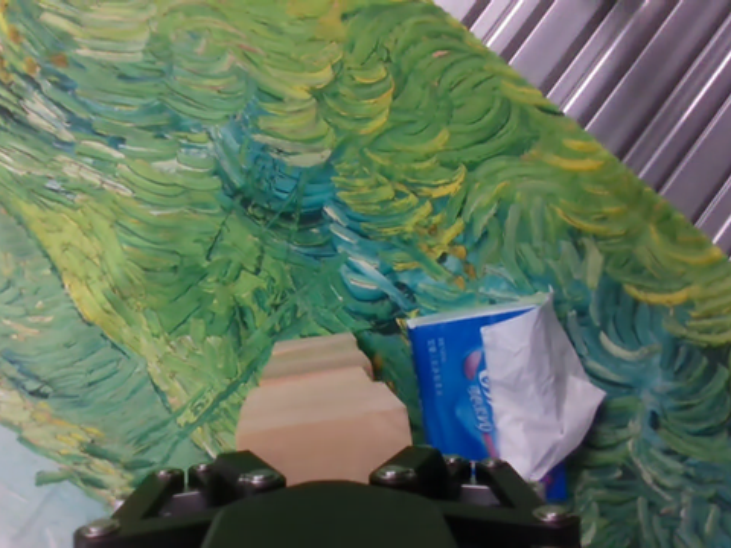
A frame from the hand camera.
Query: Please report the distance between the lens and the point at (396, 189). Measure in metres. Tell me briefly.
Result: 0.541 m.
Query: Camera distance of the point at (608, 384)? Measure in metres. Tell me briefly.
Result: Approximately 0.558 m.
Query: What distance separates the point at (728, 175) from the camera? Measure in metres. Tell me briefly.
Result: Roughly 0.569 m from the viewpoint.
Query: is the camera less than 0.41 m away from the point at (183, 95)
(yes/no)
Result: No
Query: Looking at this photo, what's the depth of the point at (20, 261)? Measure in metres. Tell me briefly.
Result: Somewhere near 0.514 m.
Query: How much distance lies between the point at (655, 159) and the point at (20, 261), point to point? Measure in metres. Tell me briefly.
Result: Approximately 0.503 m.
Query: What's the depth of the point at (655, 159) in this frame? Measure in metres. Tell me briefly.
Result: 0.562 m, roughly.
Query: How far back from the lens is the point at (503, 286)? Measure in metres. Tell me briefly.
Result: About 0.549 m.
